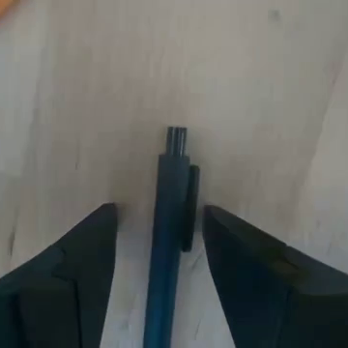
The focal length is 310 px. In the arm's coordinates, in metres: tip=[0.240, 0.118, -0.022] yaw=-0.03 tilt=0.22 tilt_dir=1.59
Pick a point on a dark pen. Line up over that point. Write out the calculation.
Dark pen: at (168, 213)
Spot straight below the gripper: (161, 226)
Offset right in the picture ≈ 0.002 m
Offset up in the picture ≈ 0.008 m
Picture right, in the arm's axes = (cos(yaw), sin(yaw)) = (cos(-0.03), sin(-0.03)) = (1.000, -0.030)
Picture up, in the arm's axes = (-sin(yaw), cos(yaw)) = (0.030, 1.000)
Move = offset right · picture right + offset up · picture up = 0.002 · (1.000, -0.030) + 0.008 · (0.030, 1.000) = (0.002, 0.008) m
New position = tip + move = (0.240, 0.118) + (0.002, 0.008) = (0.242, 0.126) m
Distance to move = √(0.002² + 0.008²) = 0.008 m
Lined up to begin with (within 0.02 m)? 0.008 < 0.02, so yes
